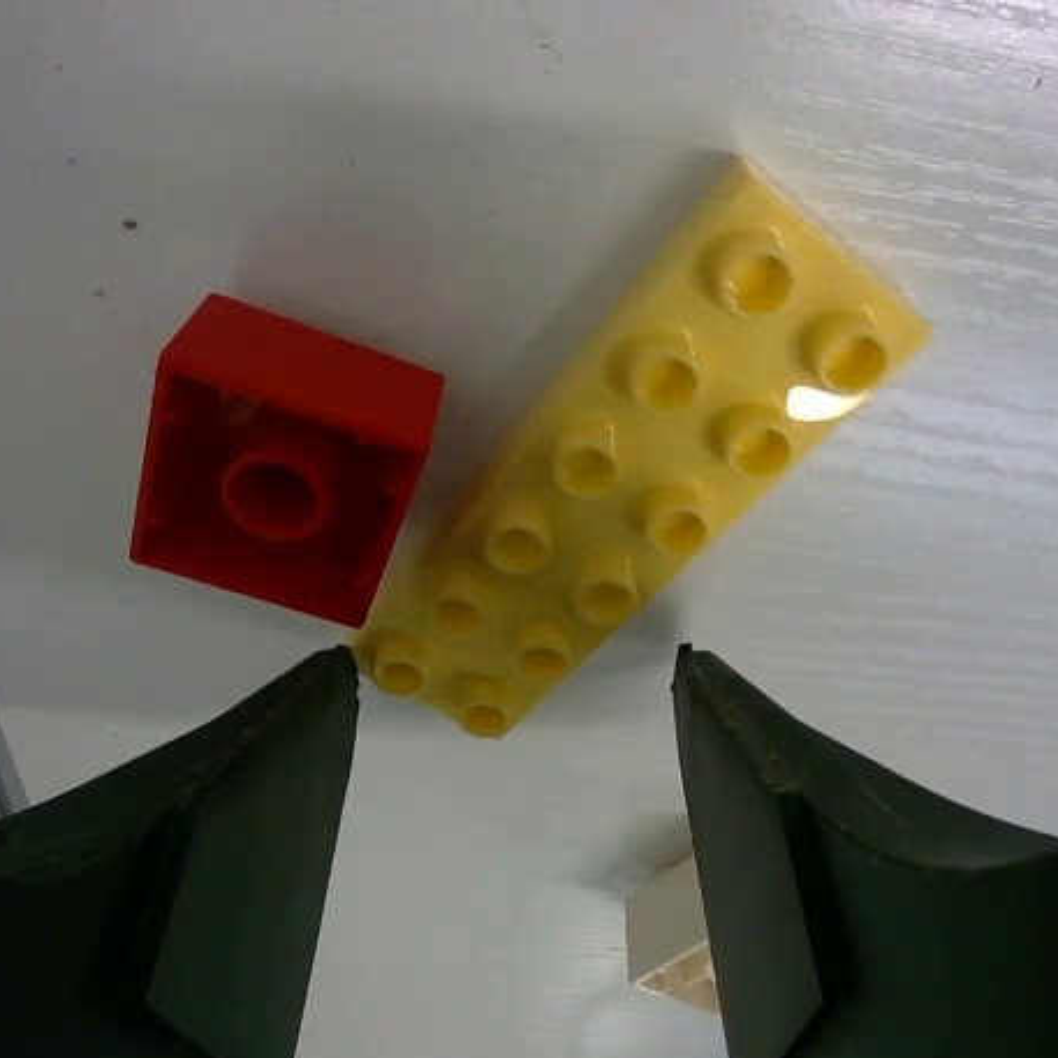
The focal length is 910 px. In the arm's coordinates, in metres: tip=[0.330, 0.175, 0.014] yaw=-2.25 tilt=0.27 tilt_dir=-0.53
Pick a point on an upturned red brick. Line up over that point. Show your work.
Upturned red brick: at (285, 491)
Going straight down, the gripper lands at: (511, 669)
Offset right in the image ≈ -0.028 m
Offset up in the image ≈ 0.041 m
Image right, in the arm's axes = (cos(yaw), sin(yaw)) = (cos(-2.25), sin(-2.25)) = (-0.628, -0.778)
Image up, in the arm's axes = (-sin(yaw), cos(yaw)) = (0.778, -0.628)
Move = offset right · image right + offset up · image up = -0.028 · (-0.628, -0.778) + 0.041 · (0.778, -0.628) = (0.049, -0.004) m
Target = tip + move = (0.330, 0.175) + (0.049, -0.004) = (0.379, 0.171) m
Distance to move = √(0.049² + (-0.004)²) = 0.049 m
Lined up before the move (within 0.02 m)? 0.049 ≥ 0.02, so no
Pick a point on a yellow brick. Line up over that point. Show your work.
Yellow brick: at (649, 452)
Going straight down, the gripper lands at: (511, 669)
Offset right in the image ≈ 0.020 m
Offset up in the image ≈ 0.044 m
Image right, in the arm's axes = (cos(yaw), sin(yaw)) = (cos(-2.25), sin(-2.25)) = (-0.628, -0.778)
Image up, in the arm's axes = (-sin(yaw), cos(yaw)) = (0.778, -0.628)
Move = offset right · image right + offset up · image up = 0.020 · (-0.628, -0.778) + 0.044 · (0.778, -0.628) = (0.022, -0.043) m
Target = tip + move = (0.330, 0.175) + (0.022, -0.043) = (0.352, 0.132) m
Distance to move = √(0.022² + (-0.043)²) = 0.048 m
Lined up before the move (within 0.02 m)? 0.048 ≥ 0.02, so no
